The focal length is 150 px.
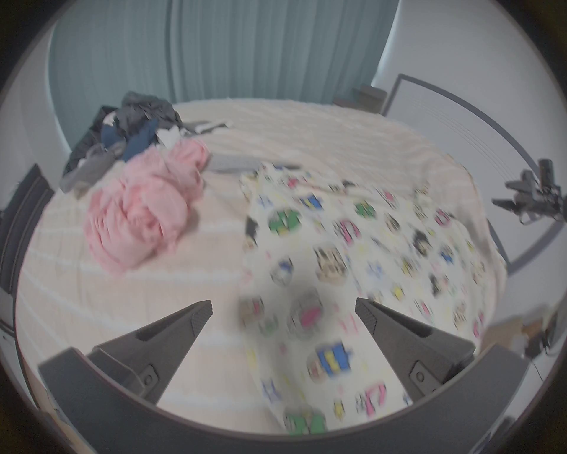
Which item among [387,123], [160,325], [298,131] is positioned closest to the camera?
[160,325]

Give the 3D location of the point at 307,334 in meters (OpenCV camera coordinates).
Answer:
(0.028, 0.120, 0.149)

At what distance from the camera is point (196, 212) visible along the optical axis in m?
0.235

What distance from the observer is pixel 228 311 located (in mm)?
160

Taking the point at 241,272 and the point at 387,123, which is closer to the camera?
the point at 241,272

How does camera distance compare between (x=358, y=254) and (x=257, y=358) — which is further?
(x=358, y=254)

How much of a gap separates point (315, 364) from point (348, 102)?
5.688ft

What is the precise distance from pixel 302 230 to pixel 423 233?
0.922ft

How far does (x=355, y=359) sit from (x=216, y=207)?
290 millimetres

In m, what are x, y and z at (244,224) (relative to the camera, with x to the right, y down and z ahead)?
(-0.059, -0.003, 0.229)

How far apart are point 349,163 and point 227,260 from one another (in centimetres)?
39.7

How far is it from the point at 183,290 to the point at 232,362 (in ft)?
0.341

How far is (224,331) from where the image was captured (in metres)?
0.146

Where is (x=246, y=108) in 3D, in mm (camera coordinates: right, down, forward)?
(-180, -588, 629)

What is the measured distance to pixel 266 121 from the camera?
51.7 cm

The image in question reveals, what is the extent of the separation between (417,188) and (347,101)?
4.392ft

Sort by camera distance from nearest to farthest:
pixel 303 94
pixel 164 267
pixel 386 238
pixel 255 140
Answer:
pixel 164 267
pixel 386 238
pixel 255 140
pixel 303 94

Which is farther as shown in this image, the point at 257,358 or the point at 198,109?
the point at 198,109

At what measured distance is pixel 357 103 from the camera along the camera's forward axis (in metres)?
1.128

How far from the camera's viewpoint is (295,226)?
0.691 feet

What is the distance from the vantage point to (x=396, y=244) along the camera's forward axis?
0.234m

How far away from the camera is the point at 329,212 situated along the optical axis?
257mm

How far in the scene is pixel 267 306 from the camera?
0.550 feet
